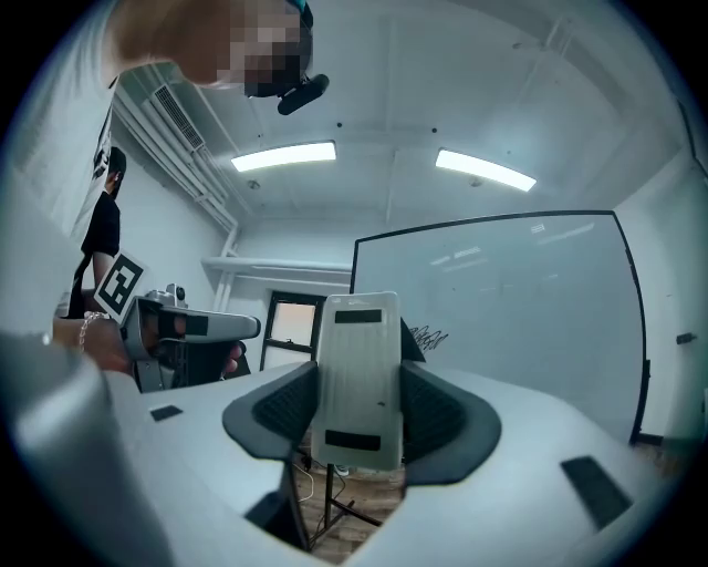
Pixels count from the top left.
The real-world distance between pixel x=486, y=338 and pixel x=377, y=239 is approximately 57.0 cm.
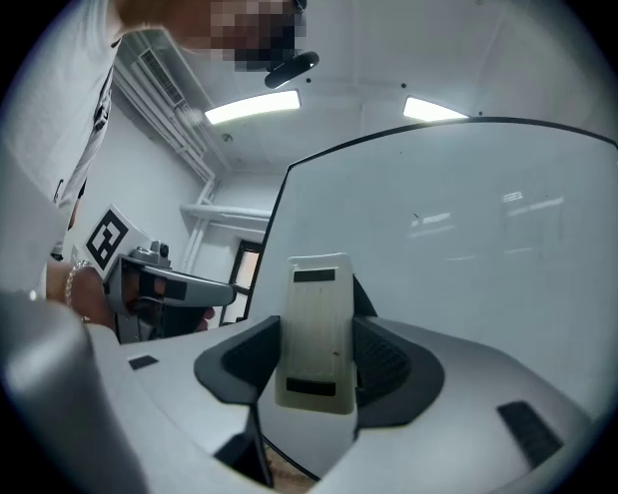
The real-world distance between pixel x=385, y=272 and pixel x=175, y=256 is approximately 330.1 cm.
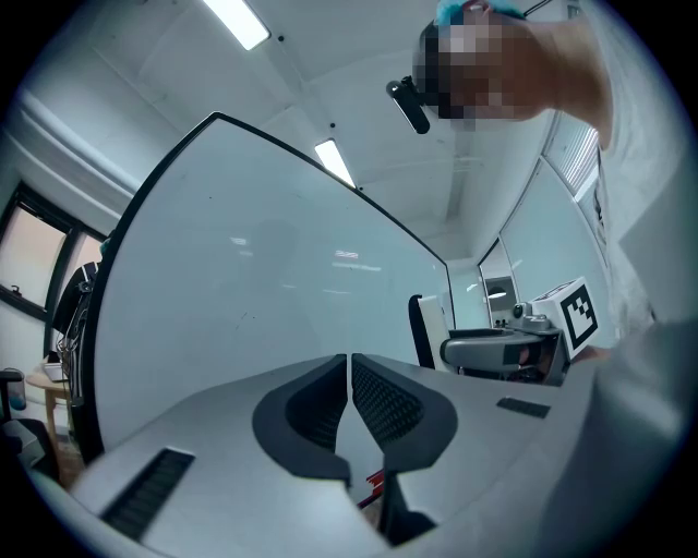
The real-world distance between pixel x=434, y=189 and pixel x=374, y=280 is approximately 266.3 cm.
